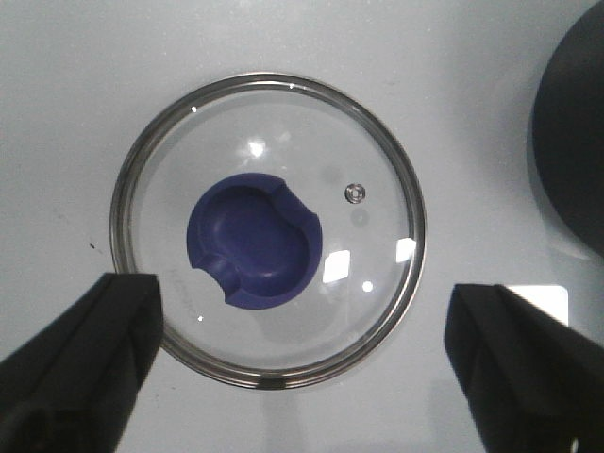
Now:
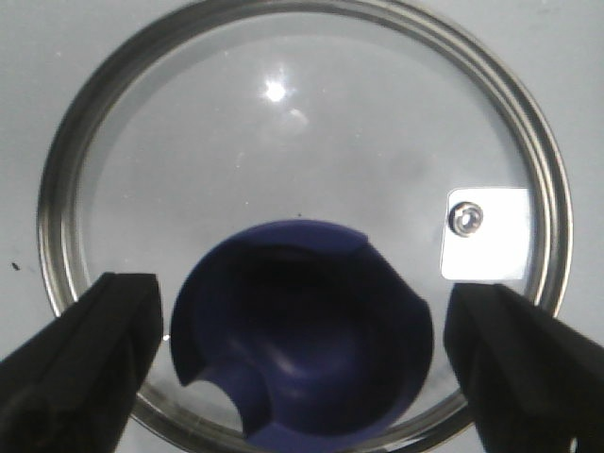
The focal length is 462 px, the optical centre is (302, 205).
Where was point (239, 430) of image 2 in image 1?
[229, 361]
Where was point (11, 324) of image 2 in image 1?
[83, 286]
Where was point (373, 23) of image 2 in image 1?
[302, 95]
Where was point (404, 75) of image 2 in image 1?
[321, 122]
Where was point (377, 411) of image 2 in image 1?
[297, 280]
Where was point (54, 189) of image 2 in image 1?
[121, 194]
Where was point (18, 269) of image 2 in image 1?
[94, 248]
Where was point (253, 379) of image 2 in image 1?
[230, 268]
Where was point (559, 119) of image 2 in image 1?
[412, 143]
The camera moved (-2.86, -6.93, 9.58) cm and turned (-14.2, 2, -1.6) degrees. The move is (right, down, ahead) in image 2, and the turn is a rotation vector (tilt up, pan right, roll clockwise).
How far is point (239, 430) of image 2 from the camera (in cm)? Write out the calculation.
Same point in image 1: (229, 361)
Lens distortion: small
Corrected for the turn = (229, 361) rotated by (14.2, -2, 1.6) degrees = (214, 239)
Disparity in y = 239 − 430 = -191 px
Pixels from centre = 239 − 205 = 34 px
Depth = (focal length × move down − pixels from centre × move ahead) / disparity = (462 × (-6.93) − 34 × 9.58) / (-191) = (-3201.66 − 325.72) / (-191) = -3527.38 / (-191) = 18.5 cm
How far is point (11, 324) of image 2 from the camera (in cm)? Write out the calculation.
Same point in image 1: (83, 286)
Lens distortion: small
Corrected for the turn = (83, 286) rotated by (14.2, -2, 1.6) degrees = (65, 165)
Disparity in y = 165 − 324 = -159 px
Pixels from centre = 165 − 205 = -40 px
Depth = (focal length × move down − pixels from centre × move ahead) / disparity = (462 × (-6.93) − (-40) × 9.58) / (-159) = (-3201.66 − (-383.2)) / (-159) = -2818.46 / (-159) = 17.7 cm
